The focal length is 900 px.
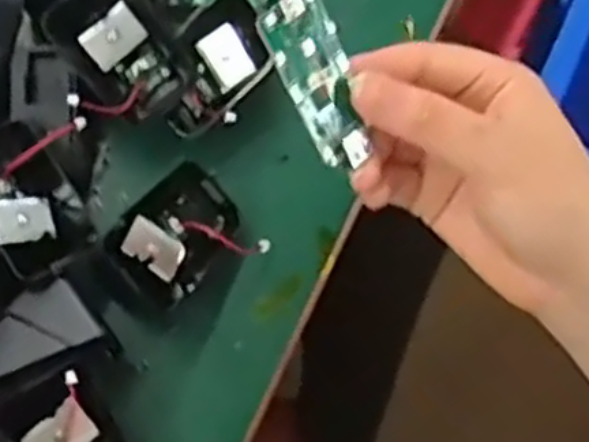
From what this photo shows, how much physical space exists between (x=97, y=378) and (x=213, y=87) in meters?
0.151

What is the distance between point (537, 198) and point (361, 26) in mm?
278

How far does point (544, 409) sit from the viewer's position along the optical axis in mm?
498

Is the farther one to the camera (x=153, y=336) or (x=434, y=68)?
(x=153, y=336)

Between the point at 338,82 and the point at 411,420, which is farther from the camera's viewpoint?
the point at 411,420

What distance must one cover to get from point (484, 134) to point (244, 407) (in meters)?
0.176

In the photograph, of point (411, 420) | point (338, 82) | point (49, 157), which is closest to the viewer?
point (338, 82)

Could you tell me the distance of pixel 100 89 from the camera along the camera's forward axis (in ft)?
1.319

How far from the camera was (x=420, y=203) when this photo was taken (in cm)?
38.0

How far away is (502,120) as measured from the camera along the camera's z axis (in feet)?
1.121

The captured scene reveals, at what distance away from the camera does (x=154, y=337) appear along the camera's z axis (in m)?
0.416

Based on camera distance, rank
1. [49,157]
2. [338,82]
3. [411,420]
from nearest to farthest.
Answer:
[338,82] < [49,157] < [411,420]

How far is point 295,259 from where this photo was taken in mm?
434

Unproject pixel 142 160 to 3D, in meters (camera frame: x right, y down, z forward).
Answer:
(-0.073, -0.029, 0.428)

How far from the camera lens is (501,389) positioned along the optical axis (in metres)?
0.516

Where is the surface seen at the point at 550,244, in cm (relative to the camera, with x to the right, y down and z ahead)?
(9.2, 0.8, 34.0)

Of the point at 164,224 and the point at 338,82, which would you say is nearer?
the point at 338,82

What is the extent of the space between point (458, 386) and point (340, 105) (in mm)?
262

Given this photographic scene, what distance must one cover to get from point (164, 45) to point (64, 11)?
0.161ft

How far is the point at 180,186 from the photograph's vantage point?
16.35 inches

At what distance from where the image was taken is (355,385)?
0.677 m

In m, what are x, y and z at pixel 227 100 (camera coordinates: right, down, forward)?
(-0.031, -0.055, 0.408)

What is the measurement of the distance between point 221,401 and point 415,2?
10.93 inches
